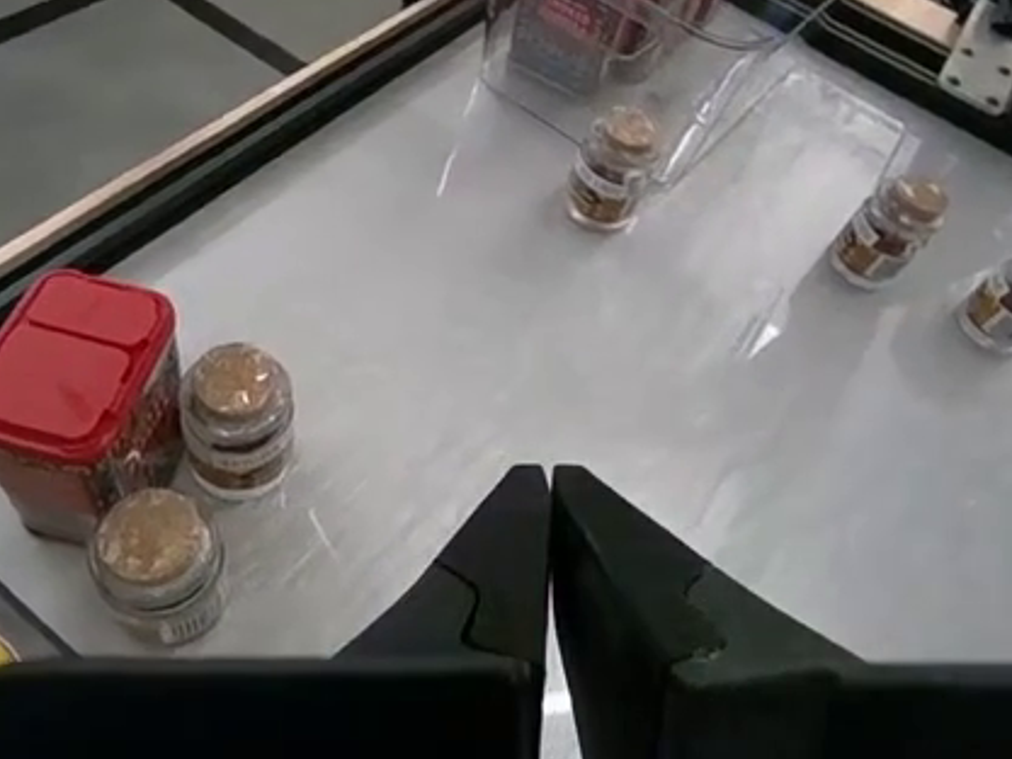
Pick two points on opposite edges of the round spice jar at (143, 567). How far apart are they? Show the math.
Real size ~ 3.9 cm
Opposite edges: (91, 567), (222, 567)
Size in the image = 222 - 91 = 131 px
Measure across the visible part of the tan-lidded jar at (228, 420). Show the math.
Real size ~ 3.8 cm
Opposite edges: (183, 420), (292, 420)
Size in the image = 292 - 183 = 109 px
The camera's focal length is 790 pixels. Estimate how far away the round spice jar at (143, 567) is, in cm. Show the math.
Distance = focal length * real size / size in the image = 790 * 3.9 / 131 = 23.5 cm
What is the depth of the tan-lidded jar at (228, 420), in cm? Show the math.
Distance = focal length * real size / size in the image = 790 * 3.8 / 109 = 27.5 cm
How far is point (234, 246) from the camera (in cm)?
38.7
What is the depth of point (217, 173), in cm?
39.7
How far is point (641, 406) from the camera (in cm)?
38.0
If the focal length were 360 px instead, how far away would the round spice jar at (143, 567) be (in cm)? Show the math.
Distance = focal length * real size / size in the image = 360 * 3.9 / 131 = 10.7 cm
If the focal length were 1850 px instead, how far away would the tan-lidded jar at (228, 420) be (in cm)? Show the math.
Distance = focal length * real size / size in the image = 1850 * 3.8 / 109 = 64.5 cm
